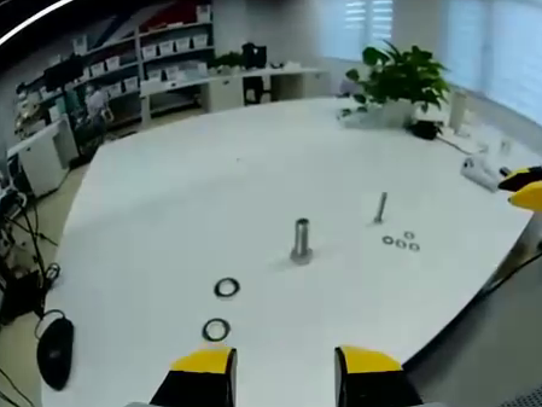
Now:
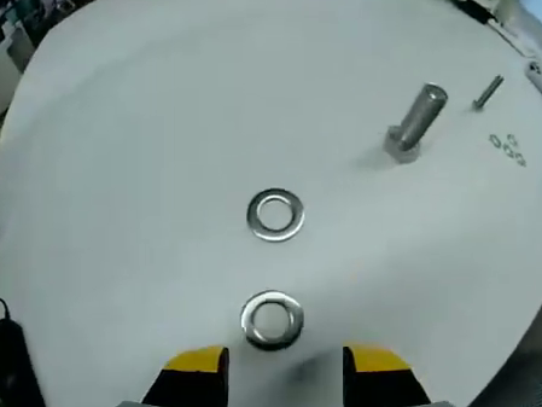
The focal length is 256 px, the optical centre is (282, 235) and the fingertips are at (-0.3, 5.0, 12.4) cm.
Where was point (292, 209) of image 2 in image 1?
[235, 287]
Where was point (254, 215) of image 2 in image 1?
[216, 290]
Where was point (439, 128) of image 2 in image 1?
[336, 242]
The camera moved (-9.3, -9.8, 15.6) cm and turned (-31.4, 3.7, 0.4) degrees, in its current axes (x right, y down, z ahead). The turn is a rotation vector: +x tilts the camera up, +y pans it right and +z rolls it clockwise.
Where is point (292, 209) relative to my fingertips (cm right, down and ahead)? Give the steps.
Same point in image 1: (235, 287)
Lens distortion: small
Without the rotation = (235, 287) rotated by (31.4, -3.7, -0.4) degrees = (215, 142)
Disparity in x = 215 - 292 = -77 px
Pixels from centre = 215 - 282 = -67 px
Depth = (focal length * move right - pixels from centre * move ahead) / disparity = (256 * (-9.3) - (-67) * 15.6) / (-77) = (-2380.8 - (-1045.2)) / (-77) = -1335.6 / (-77) = 17.3 cm
Right of the camera = (x - centre x) * depth / focal length = (292 - 282) * 17.3 / 256 = 0.7 cm
Down from the camera = (y - centre y) * depth / focal length = (209 - 235) * 17.3 / 256 = -1.8 cm
Offset = (right, down, depth) - fingertips = (0.7, -1.8, 17.3) - (-0.3, 5.0, 12.4) = (1.0, -6.8, 4.9) cm
Between the fingers? no
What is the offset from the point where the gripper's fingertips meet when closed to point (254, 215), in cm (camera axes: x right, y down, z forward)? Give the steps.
Same point in image 1: (216, 290)
Lens distortion: too large to triangulate
Estimated depth: about 16.6 cm
Right of the camera = (x - centre x) * depth / focal length = (254 - 282) * 16.6 / 256 = -1.8 cm
Down from the camera = (y - centre y) * depth / focal length = (215 - 235) * 16.6 / 256 = -1.3 cm
Offset = (right, down, depth) - fingertips = (-1.8, -1.3, 16.6) - (-0.3, 5.0, 12.4) = (-1.5, -6.3, 4.2) cm
Between the fingers? no
